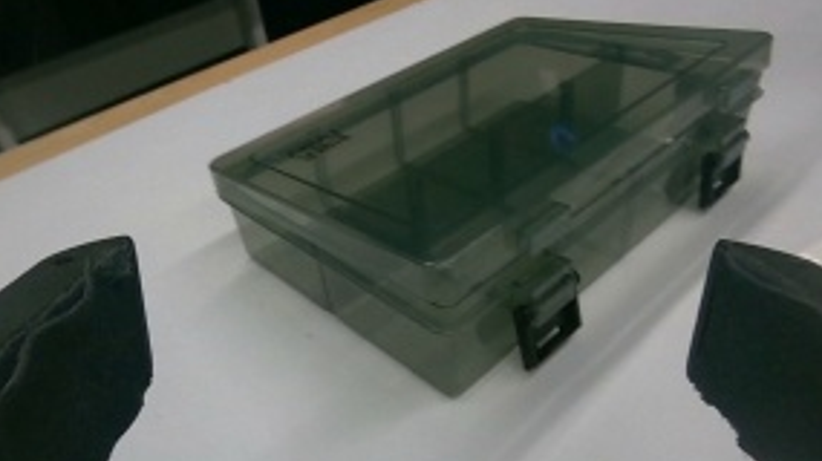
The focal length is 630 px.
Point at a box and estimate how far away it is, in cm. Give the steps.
Position in the image: (439, 203)
Edge pixels: (305, 294), (757, 83)
Size in pixels = √((757 - 305)² + (294 - 83)²) = 499 px
Real size ≈ 20.3 cm
Distance from the camera = focal length · real size / size in pixels = 630 · 20.3 / 499 = 25.6 cm
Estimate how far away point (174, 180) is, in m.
0.348
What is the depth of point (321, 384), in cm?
21.6
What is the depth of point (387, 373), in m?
0.215
